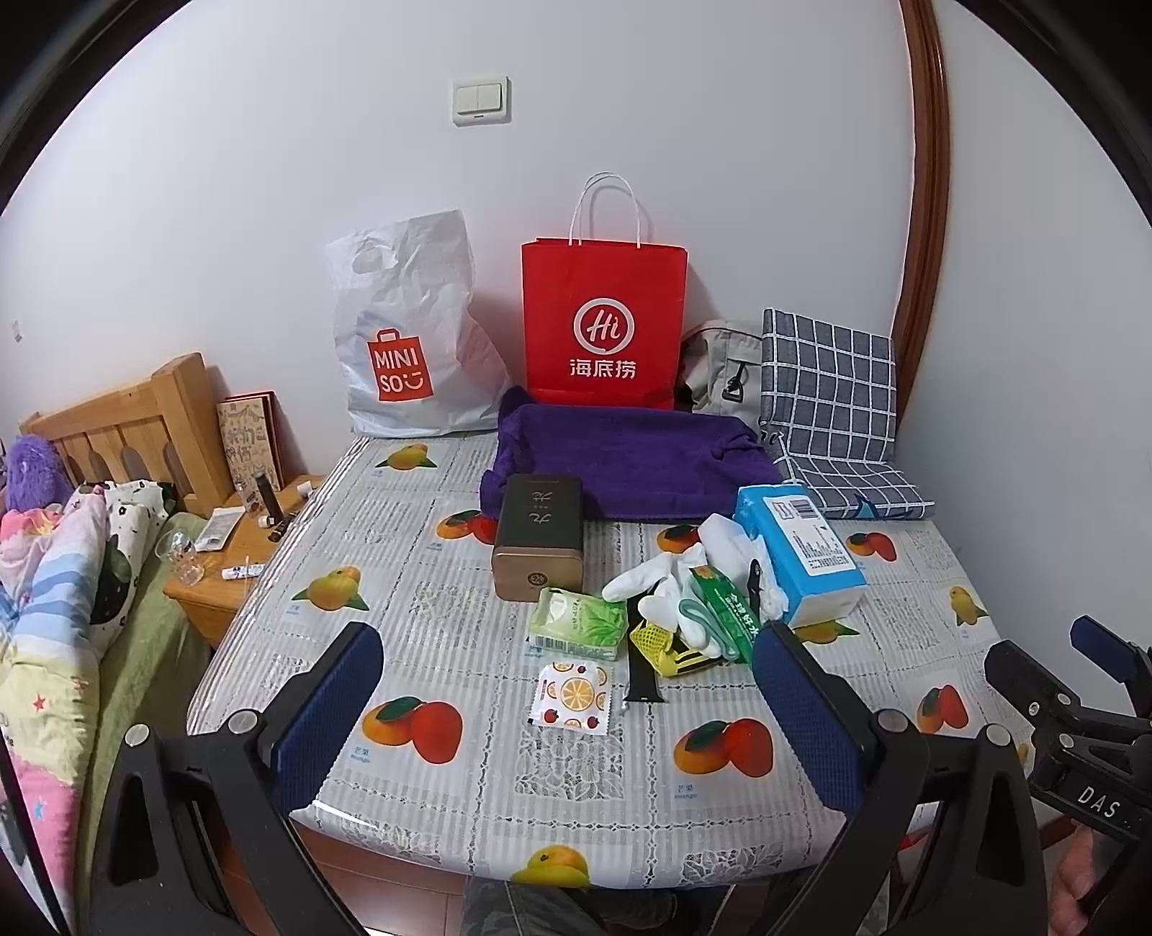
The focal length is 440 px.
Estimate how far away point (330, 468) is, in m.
0.871
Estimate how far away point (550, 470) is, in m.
0.569
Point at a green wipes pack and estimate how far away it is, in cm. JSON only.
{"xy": [577, 623], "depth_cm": 36.0}
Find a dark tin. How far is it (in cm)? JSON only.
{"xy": [541, 537], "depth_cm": 38.9}
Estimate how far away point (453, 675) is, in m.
0.342
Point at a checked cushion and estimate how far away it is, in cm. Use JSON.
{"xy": [836, 404], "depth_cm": 57.6}
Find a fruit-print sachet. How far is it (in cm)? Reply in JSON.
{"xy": [573, 695], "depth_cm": 32.9}
